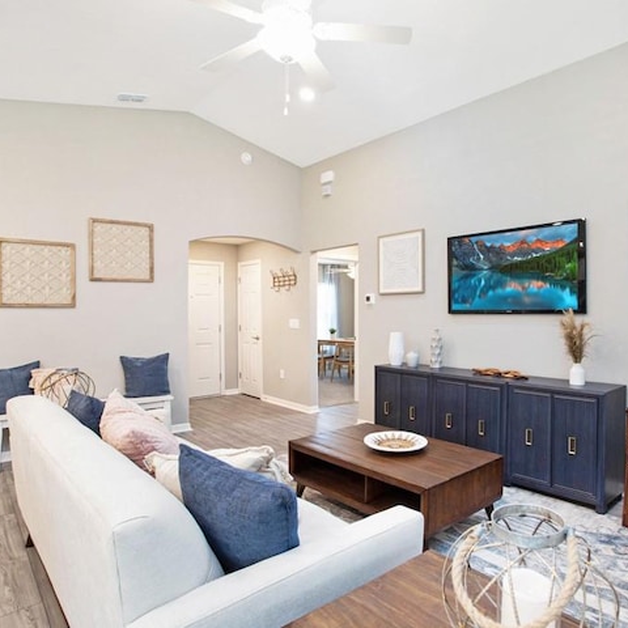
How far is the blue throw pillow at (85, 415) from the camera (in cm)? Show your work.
Edges: (65, 405), (101, 419)
Physical size ≈ 19.4 cm
Apparent size = √((101 - 65)² + (419 - 405)²) = 39 px
Focal length ≈ 480 px
Distance = focal length · physical size / apparent size = 480 · 19.4 / 39 = 238.8 cm
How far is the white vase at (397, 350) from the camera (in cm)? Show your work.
Edges: (396, 331), (396, 366)
Physical size ≈ 35.1 cm
Apparent size = 366 - 331 = 35 px
Distance = focal length · physical size / apparent size = 480 · 35.1 / 35 = 481.4 cm
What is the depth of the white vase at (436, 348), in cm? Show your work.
Edges: (436, 329), (436, 368)
Physical size ≈ 37.6 cm
Apparent size = 368 - 329 = 39 px
Distance = focal length · physical size / apparent size = 480 · 37.6 / 39 = 462.8 cm
